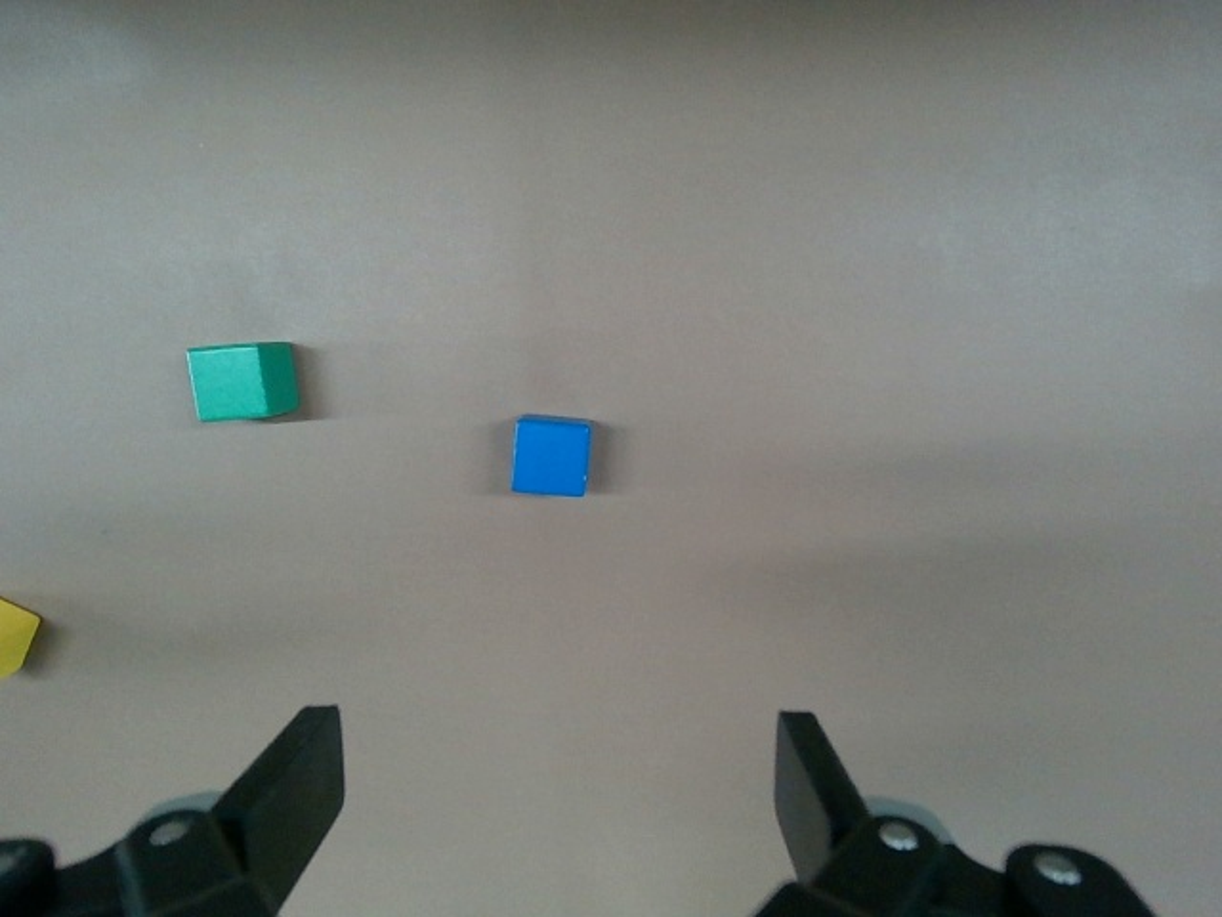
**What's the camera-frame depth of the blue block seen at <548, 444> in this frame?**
The z-distance from the camera to the blue block seen at <548, 444> is 49.6 centimetres.

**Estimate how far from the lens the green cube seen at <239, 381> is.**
The green cube seen at <239, 381> sits 49.2 centimetres from the camera.

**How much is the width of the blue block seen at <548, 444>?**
From the image, the width of the blue block seen at <548, 444> is estimated at 5.0 centimetres.

